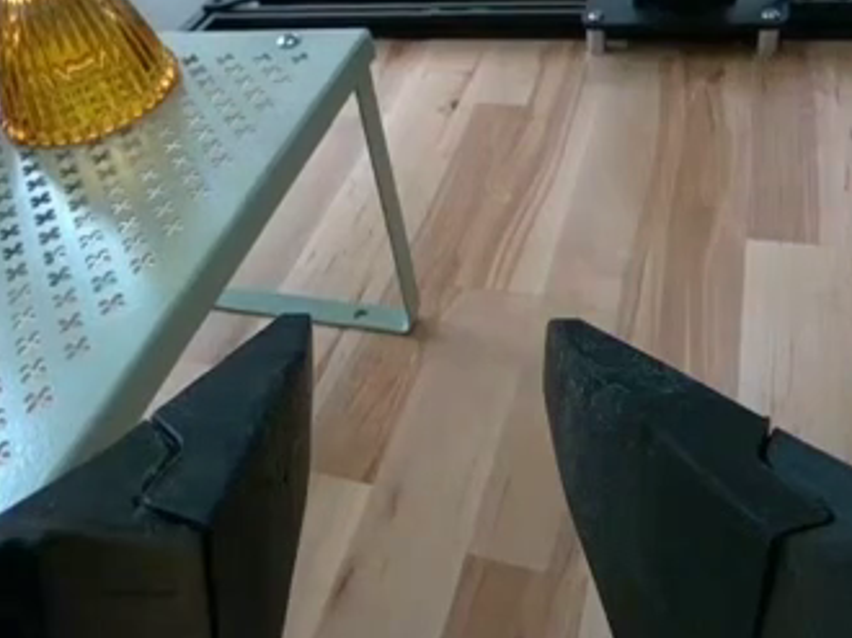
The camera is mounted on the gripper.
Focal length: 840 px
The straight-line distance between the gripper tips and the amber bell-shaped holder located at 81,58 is 0.220m.
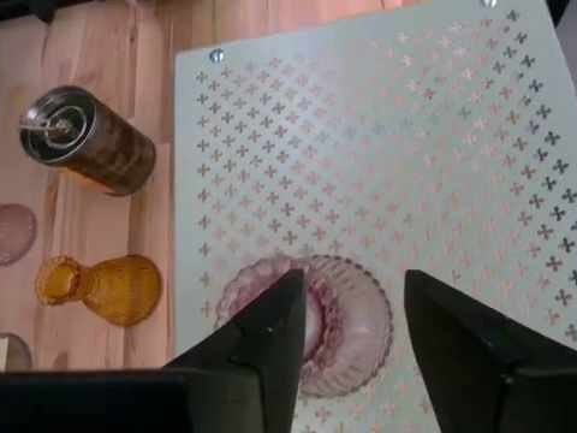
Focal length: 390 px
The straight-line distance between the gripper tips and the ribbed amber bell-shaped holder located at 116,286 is 0.306m.
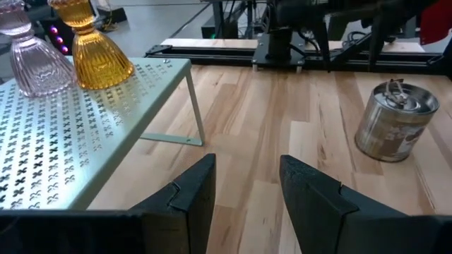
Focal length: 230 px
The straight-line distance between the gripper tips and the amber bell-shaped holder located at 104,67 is 0.233m.
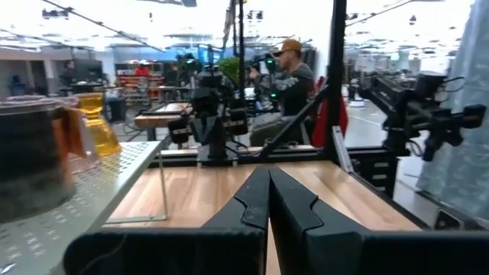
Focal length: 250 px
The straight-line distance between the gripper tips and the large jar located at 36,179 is 0.210m.
